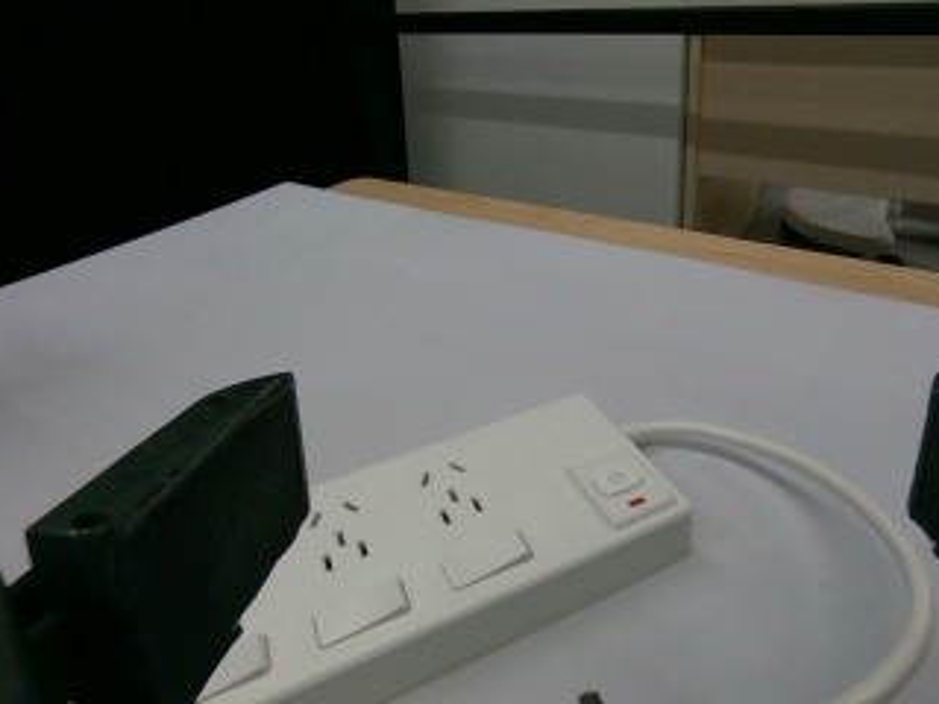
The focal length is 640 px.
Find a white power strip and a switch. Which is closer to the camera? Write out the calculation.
White power strip: pixel (482, 535), depth ≈ 22.8 cm
Switch: pixel (377, 602), depth ≈ 20.5 cm
Comparison: 20.5 < 22.8
Closer: switch
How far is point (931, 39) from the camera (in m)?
1.209
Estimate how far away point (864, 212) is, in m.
1.809
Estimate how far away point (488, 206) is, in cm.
61.4
